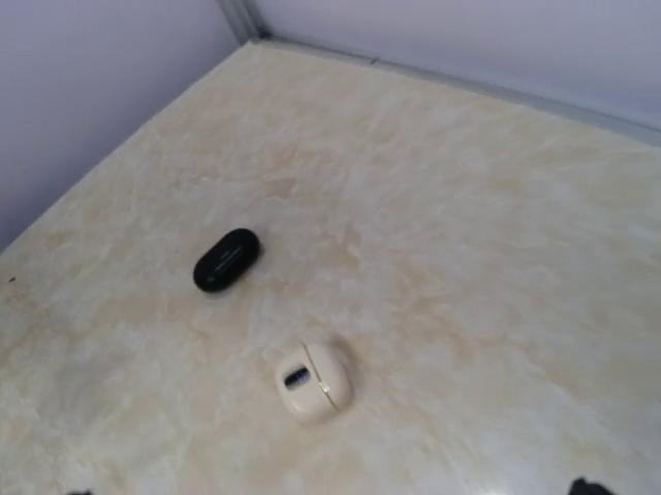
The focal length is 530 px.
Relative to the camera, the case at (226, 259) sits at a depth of 440 millimetres.
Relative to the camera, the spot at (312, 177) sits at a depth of 505 millimetres.
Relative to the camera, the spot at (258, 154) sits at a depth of 566 millimetres.
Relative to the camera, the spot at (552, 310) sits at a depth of 327 millimetres.
